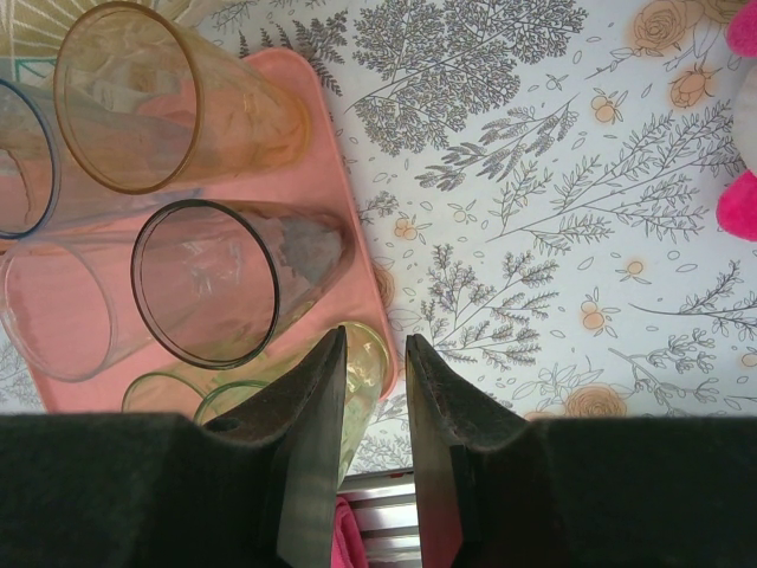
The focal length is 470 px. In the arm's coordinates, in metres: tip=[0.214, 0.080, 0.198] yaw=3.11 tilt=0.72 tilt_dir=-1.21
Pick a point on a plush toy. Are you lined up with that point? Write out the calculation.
Plush toy: at (737, 206)
Where the gripper would land, going straight down: (464, 255)
Offset right in the image ≈ 0.148 m
Offset up in the image ≈ 0.039 m
Image right, in the arm's axes = (cos(yaw), sin(yaw)) = (cos(3.11), sin(3.11)) = (-1.000, 0.032)
Image up, in the arm's axes = (-sin(yaw), cos(yaw)) = (-0.032, -1.000)
Move = offset right × image right + offset up × image up = 0.148 × (-1.000, 0.032) + 0.039 × (-0.032, -1.000) = (-0.149, -0.034) m
New position = tip + move = (0.214, 0.080) + (-0.149, -0.034) = (0.065, 0.046) m
Length of the move = √((-0.149)² + (-0.034)²) = 0.153 m
Lined up (within 0.02 m)? 0.153 ≥ 0.02, so no
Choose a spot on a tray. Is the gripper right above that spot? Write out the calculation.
Tray: at (316, 182)
Where the gripper would land, going straight down: (464, 255)
Offset right in the image ≈ -0.107 m
Offset up in the image ≈ 0.050 m
Image right, in the arm's axes = (cos(yaw), sin(yaw)) = (cos(3.11), sin(3.11)) = (-1.000, 0.032)
Image up, in the arm's axes = (-sin(yaw), cos(yaw)) = (-0.032, -1.000)
Move = offset right × image right + offset up × image up = -0.107 × (-1.000, 0.032) + 0.050 × (-0.032, -1.000) = (0.105, -0.053) m
New position = tip + move = (0.214, 0.080) + (0.105, -0.053) = (0.319, 0.027) m
Length of the move = √(0.105² + (-0.053)²) = 0.118 m
Lined up (within 0.02 m)? 0.118 ≥ 0.02, so no
